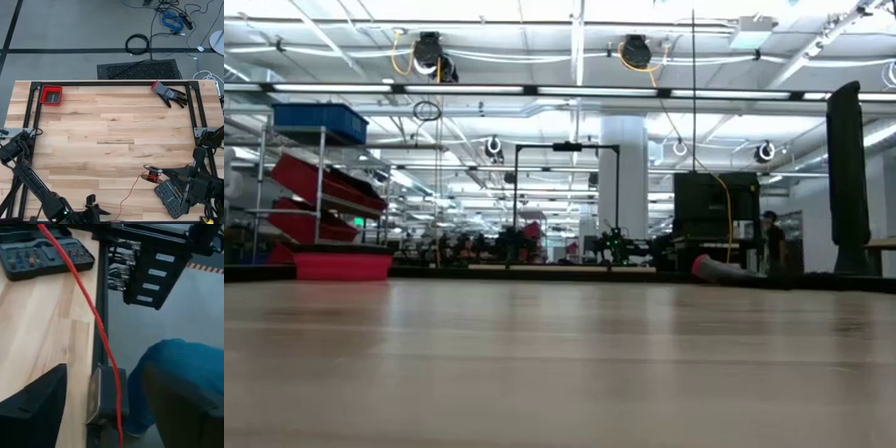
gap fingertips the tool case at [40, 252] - 30.4 cm
